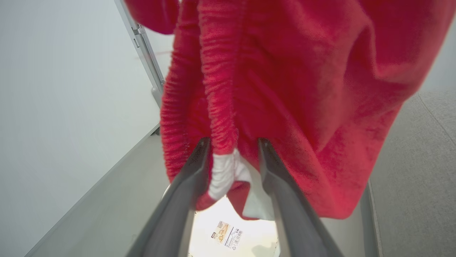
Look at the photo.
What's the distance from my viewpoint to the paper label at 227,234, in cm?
49 cm, roughly.

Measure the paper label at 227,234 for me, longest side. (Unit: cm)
I'd put the paper label at 227,234 at 8 cm.

